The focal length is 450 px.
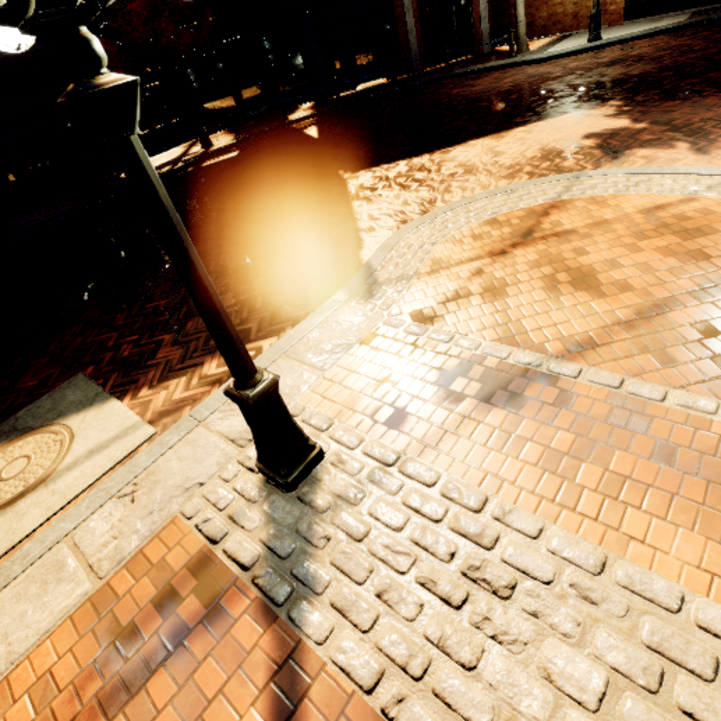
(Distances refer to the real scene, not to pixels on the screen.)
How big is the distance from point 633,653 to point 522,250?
4044 mm

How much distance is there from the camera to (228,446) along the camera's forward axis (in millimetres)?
3769

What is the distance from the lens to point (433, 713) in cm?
215

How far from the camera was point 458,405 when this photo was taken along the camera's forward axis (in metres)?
3.53

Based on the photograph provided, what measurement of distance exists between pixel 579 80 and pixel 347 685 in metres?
13.7

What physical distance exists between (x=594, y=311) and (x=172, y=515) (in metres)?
3.85

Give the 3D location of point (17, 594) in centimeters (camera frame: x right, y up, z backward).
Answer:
(-234, -159, -319)

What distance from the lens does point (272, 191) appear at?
32.3 feet

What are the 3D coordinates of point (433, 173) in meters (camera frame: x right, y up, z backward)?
(1.38, 3.58, -8.25)

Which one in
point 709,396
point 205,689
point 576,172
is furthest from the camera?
point 576,172

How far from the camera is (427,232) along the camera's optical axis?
20.3 feet

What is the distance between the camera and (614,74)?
10.6 meters

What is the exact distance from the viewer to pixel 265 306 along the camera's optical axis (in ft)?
19.0

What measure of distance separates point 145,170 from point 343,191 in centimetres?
711

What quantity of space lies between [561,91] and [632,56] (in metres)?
3.15

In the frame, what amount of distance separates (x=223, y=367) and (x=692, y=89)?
10.2 metres

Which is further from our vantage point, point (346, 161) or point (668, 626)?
point (346, 161)

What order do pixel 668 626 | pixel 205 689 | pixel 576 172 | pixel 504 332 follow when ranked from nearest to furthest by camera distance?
pixel 668 626 → pixel 205 689 → pixel 504 332 → pixel 576 172

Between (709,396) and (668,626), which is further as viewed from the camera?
(709,396)

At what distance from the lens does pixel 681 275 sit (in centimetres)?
403

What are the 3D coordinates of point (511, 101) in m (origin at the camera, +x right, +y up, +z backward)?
(3.91, 6.76, -11.10)

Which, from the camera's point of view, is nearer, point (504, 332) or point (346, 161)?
point (504, 332)

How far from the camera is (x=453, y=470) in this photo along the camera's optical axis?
10.2 ft
